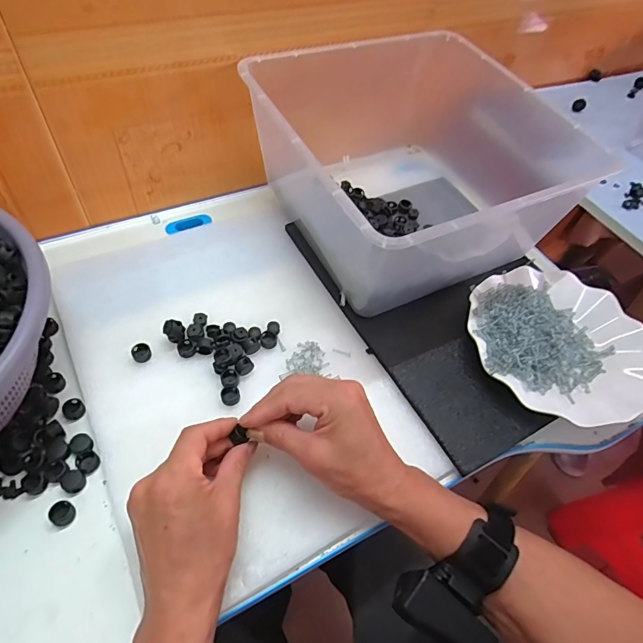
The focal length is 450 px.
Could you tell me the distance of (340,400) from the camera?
1.074 ft

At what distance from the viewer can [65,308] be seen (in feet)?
1.488

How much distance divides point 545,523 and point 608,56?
1.008 m

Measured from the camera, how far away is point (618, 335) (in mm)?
477

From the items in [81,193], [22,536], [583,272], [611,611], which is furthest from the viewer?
[583,272]

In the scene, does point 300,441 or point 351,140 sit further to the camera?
point 351,140

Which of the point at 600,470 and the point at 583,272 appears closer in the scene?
the point at 600,470

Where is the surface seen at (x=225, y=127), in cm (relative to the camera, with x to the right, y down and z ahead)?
(-11.4, -23.1, 53.5)

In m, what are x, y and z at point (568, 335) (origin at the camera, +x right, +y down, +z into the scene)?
(0.261, 0.014, 0.474)

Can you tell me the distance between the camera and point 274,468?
383 mm

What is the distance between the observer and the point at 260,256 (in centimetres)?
53.3

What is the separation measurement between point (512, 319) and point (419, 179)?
25.7 cm

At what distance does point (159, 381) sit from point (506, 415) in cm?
32.9

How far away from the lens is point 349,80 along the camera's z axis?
55.7 centimetres

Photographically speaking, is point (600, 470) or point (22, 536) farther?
point (600, 470)

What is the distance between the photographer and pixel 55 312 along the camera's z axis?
0.454 meters

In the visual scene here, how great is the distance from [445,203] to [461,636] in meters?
0.482

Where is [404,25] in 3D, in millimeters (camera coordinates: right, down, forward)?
(101, -359, 544)

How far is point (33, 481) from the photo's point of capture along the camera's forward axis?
36.5 cm

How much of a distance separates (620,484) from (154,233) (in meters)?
1.071

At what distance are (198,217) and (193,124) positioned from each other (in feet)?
0.363

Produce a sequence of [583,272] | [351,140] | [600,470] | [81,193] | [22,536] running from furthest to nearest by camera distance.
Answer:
[583,272] → [600,470] → [351,140] → [81,193] → [22,536]

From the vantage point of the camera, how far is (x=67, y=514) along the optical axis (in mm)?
354
